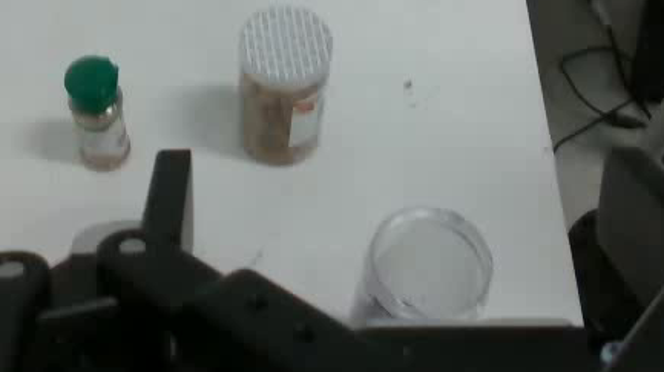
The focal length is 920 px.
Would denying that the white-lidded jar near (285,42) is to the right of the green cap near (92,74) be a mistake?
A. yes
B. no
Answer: A
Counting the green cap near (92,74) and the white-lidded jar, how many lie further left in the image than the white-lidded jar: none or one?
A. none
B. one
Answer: B
